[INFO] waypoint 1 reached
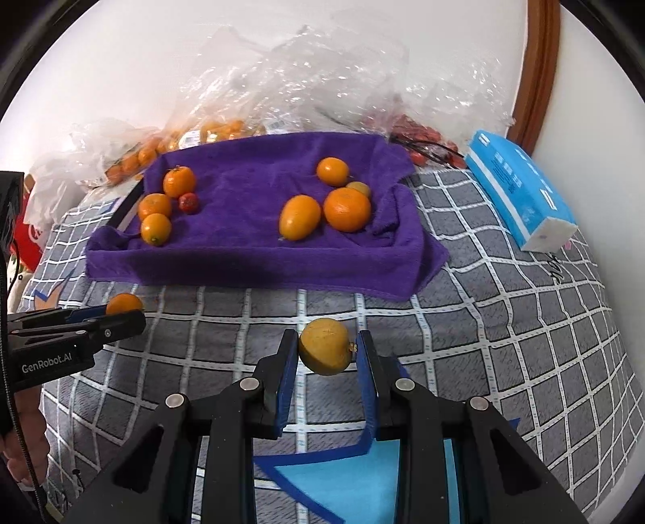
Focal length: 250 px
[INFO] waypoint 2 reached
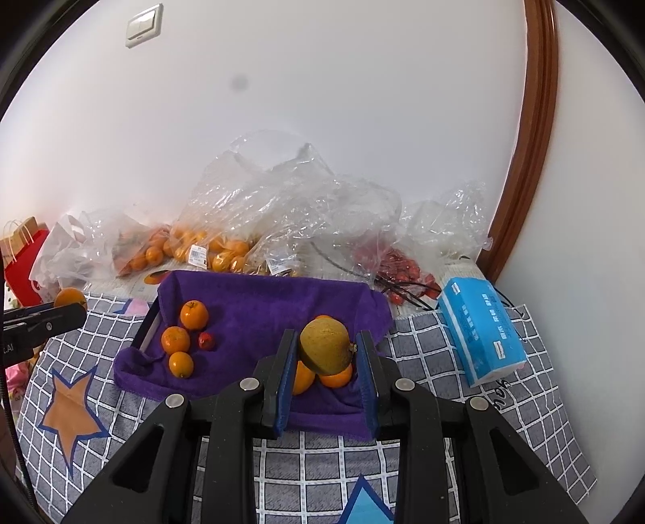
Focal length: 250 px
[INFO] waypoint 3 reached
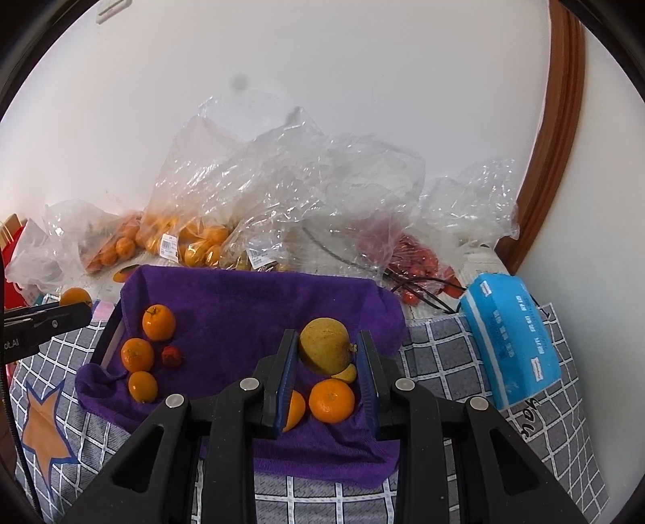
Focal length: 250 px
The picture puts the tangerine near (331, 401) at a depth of one hundred ninety-one millimetres.
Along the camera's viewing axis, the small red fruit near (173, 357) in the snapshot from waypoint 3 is two hundred thirteen millimetres out.
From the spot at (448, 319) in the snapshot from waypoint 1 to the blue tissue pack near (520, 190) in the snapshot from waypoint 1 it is one hundred sixty-five millimetres.
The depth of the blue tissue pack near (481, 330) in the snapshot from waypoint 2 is two hundred seventy-one millimetres.
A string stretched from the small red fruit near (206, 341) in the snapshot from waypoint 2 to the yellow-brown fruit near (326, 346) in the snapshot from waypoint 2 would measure two hundred forty-four millimetres.
